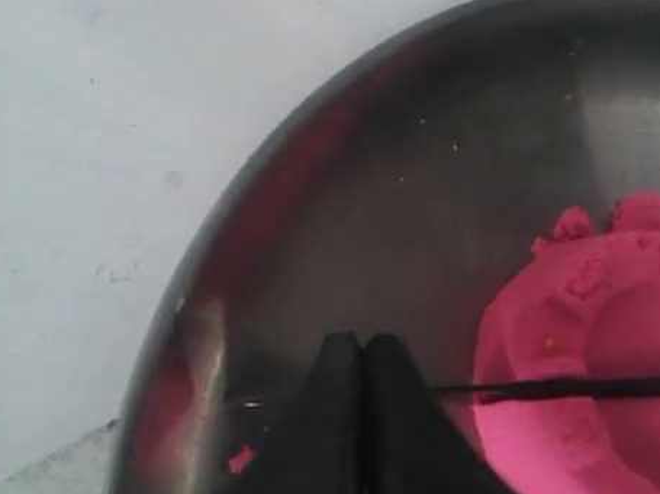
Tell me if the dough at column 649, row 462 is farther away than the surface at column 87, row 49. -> No
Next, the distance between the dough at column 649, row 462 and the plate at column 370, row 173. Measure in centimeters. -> 8.2 cm
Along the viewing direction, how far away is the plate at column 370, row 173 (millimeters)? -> 166 mm
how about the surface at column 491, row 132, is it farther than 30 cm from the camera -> No
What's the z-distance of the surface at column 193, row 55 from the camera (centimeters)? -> 16.5 cm
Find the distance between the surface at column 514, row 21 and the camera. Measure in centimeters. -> 17.4 cm
